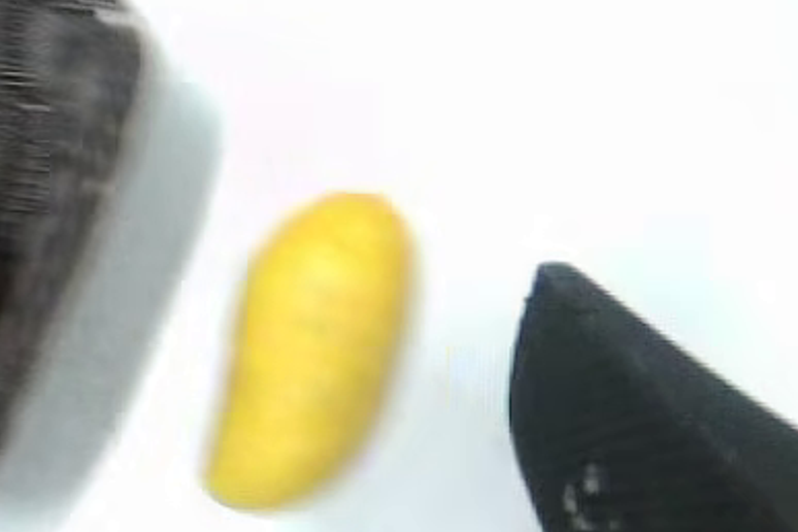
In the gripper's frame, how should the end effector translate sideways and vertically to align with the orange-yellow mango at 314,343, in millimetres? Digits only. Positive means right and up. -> (28, -131)
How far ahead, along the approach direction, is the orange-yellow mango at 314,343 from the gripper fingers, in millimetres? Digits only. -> 185
